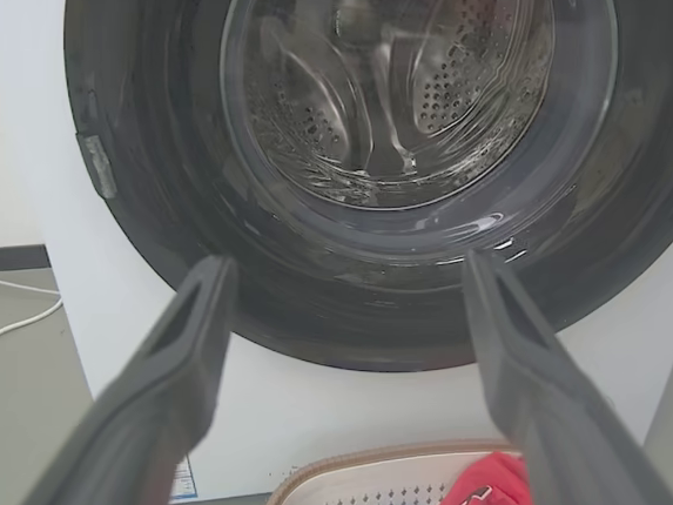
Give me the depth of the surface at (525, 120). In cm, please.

Around 50.2 cm.

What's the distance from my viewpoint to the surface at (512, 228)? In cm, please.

The depth is 50.4 cm.

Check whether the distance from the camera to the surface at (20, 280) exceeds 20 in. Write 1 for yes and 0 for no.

1

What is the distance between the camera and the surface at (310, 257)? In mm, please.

Close to 493 mm.

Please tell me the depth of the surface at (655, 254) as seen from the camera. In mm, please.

474 mm, roughly.

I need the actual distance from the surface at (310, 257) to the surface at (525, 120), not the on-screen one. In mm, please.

Around 226 mm, point to point.

